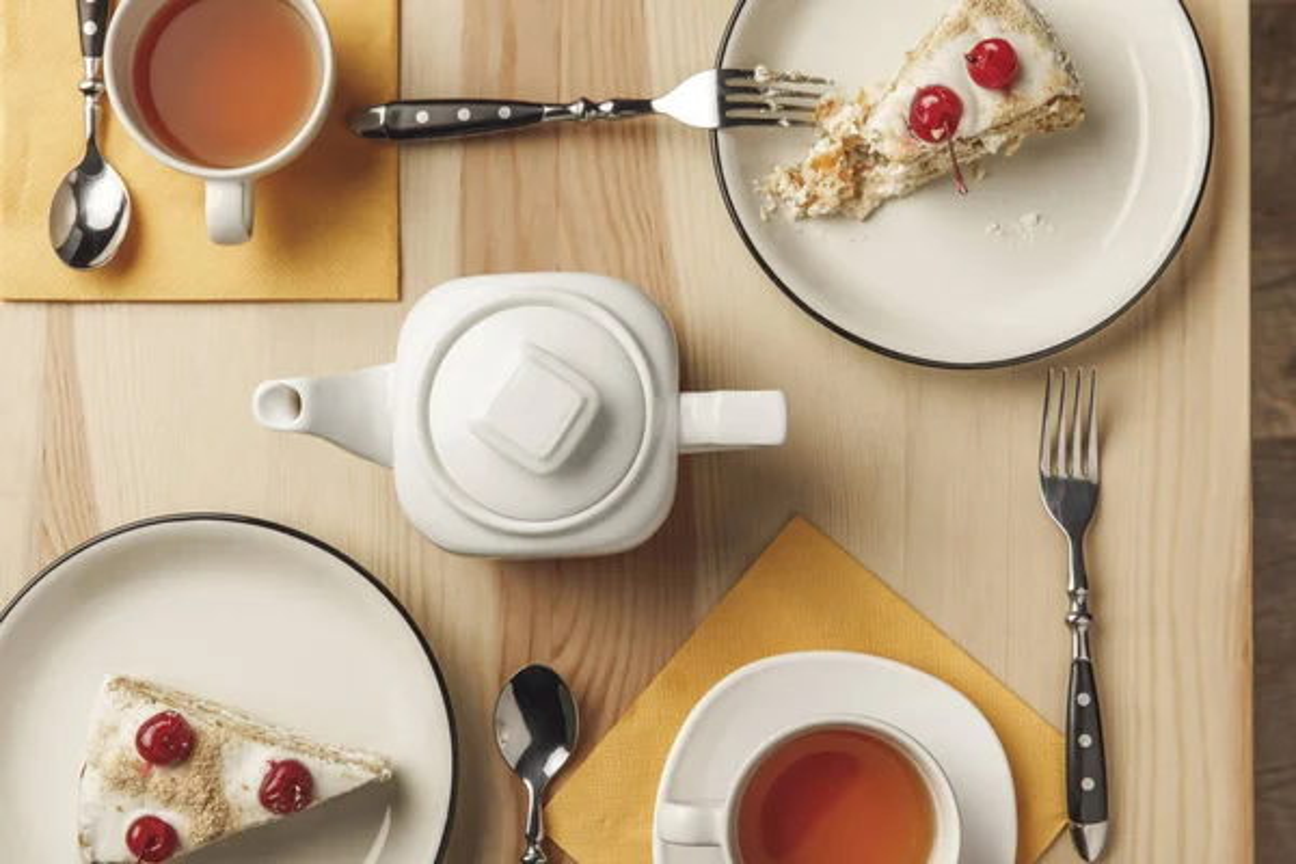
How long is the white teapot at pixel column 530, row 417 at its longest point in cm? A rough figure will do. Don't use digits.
nineteen centimetres
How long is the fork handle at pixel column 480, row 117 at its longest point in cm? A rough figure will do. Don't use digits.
thirteen centimetres
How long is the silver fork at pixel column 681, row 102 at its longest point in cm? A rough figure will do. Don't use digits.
twenty centimetres
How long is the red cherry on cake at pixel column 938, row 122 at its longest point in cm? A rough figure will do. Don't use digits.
five centimetres
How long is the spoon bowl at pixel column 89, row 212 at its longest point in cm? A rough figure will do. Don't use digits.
five centimetres
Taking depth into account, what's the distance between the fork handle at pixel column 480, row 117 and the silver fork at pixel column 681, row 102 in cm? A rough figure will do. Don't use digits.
eight centimetres
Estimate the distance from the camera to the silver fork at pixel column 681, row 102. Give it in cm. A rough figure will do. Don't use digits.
eighty centimetres
